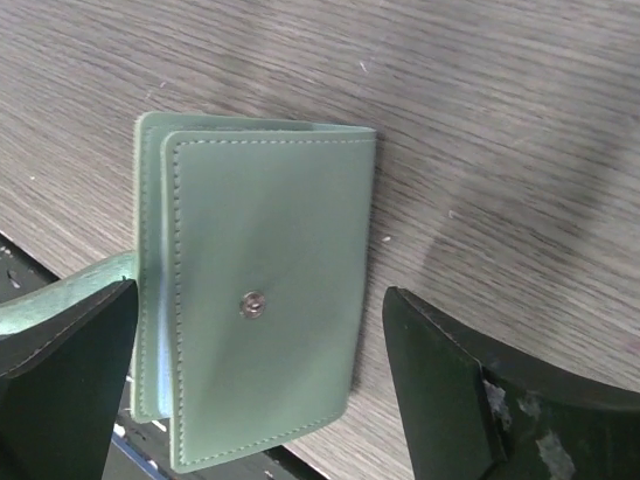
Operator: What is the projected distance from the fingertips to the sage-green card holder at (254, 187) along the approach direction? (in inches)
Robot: 0.9 in.
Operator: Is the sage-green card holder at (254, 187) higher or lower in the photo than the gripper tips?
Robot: Higher.
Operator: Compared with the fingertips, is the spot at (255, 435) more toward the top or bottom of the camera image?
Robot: Bottom.
